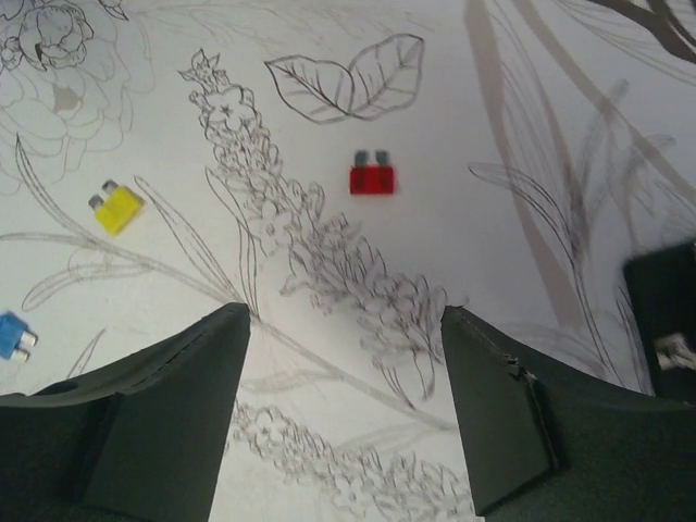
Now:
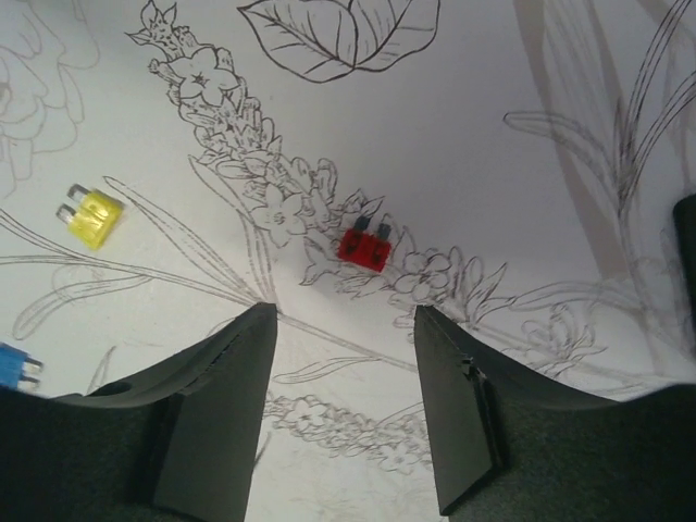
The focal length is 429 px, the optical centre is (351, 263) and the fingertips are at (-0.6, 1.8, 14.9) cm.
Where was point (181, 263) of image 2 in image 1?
[180, 259]
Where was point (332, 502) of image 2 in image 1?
out of view
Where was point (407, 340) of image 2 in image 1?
[371, 363]
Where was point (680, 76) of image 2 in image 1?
[619, 151]
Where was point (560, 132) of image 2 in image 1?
[518, 185]
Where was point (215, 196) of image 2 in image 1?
[220, 203]
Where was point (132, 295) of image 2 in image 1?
[132, 282]
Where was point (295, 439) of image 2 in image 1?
[251, 454]
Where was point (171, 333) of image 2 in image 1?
[157, 322]
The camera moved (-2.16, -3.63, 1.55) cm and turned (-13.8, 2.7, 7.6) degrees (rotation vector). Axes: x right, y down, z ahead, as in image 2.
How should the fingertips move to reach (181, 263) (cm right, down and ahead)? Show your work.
In image 1: (180, 259)
Lens distortion: small
Without the rotation = (180, 259) rotated by (13.8, -2.7, -7.6) degrees = (145, 178)
Parallax in y = 178 - 263 = -85 px
Pixels from centre = 178 - 263 = -85 px
Depth = (focal length · move down - pixels from centre · move ahead) / parallax = (429 · (-3.63) - (-85) · 1.55) / (-85) = (-1557.27 - (-131.75)) / (-85) = -1425.52 / (-85) = 16.8 cm
Right of the camera = (x - centre x) · depth / focal length = (181 - 351) · 16.8 / 429 = -6.7 cm
Down from the camera = (y - centre y) · depth / focal length = (263 - 263) · 16.8 / 429 = 0.0 cm
From the fingertips = (right, down, depth) - fingertips = (-6.7, 0.0, 16.8) - (-0.6, 1.8, 14.9) = (-6.1, -1.8, 1.9) cm
Between the fingers? no
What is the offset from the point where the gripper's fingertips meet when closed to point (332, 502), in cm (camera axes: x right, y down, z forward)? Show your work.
In image 1: out of view, so can't triangulate
Depth by eye ≈ 21.6 cm
Right of the camera ≈ -1.0 cm
Down from the camera ≈ 12.2 cm
From the fingertips = (right, down, depth) - fingertips = (-1.0, 12.2, 21.6) - (-0.6, 1.8, 14.9) = (-0.4, 10.4, 6.7) cm
Between the fingers? no
